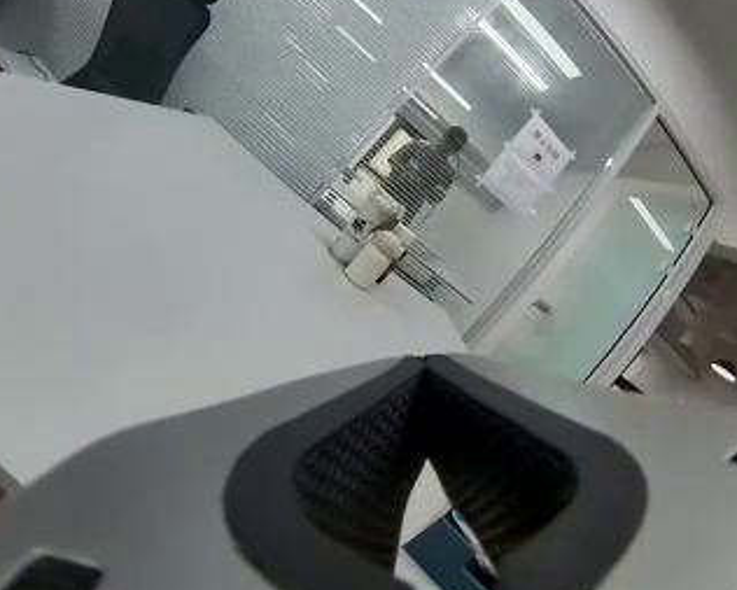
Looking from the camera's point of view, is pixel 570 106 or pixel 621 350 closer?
pixel 570 106

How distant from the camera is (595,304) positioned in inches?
78.44

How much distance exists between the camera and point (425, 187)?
156.8cm

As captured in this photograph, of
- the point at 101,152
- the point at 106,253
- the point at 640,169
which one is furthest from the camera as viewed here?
the point at 640,169

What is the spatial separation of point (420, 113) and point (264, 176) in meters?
0.886

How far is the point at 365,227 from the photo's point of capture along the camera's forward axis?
0.781 m

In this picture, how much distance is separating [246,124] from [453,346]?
49.51 inches

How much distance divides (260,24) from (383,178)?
2.977 feet

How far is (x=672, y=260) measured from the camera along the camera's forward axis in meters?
1.942

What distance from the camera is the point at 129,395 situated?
220mm

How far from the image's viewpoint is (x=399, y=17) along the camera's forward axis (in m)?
1.234

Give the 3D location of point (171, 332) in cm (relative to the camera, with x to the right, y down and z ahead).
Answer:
(-16.6, 3.8, 29.0)

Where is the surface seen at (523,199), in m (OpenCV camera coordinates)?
(0.790, -0.459, 1.632)

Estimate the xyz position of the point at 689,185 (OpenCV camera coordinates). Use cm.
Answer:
(214.3, -59.5, 173.1)

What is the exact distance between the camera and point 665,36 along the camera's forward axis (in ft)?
4.263

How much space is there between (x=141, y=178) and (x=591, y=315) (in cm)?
235.9

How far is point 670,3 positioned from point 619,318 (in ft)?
6.933

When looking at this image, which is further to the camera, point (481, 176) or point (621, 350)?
point (621, 350)

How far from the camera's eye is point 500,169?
1.557 m

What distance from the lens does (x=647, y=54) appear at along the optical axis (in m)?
1.348

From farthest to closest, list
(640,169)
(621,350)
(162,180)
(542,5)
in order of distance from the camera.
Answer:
(621,350), (640,169), (542,5), (162,180)

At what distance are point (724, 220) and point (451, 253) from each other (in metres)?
2.189

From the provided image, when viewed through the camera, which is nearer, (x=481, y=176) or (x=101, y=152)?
(x=101, y=152)
